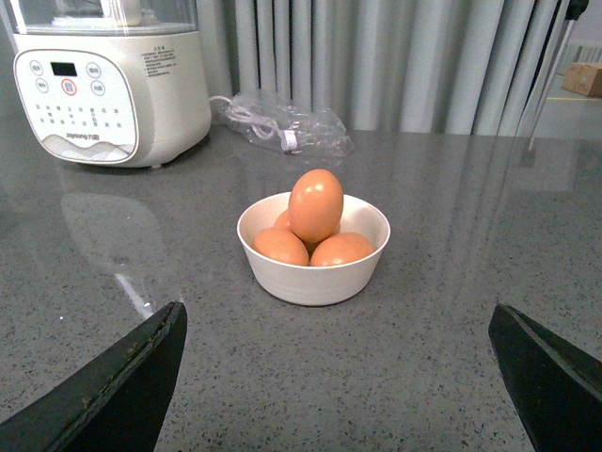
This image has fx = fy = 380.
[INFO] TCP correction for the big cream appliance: Left 8.8 in, up 0.5 in.
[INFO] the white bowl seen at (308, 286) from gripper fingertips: 6.2 in.
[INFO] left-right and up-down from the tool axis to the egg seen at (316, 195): Right 0.1 in, down 1.8 in.
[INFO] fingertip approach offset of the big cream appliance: 14.5 in.
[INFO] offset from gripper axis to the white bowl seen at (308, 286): Left 0.2 in, down 3.6 in.
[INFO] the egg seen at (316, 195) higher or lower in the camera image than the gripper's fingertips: Higher.
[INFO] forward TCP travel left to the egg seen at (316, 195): 6.8 in.
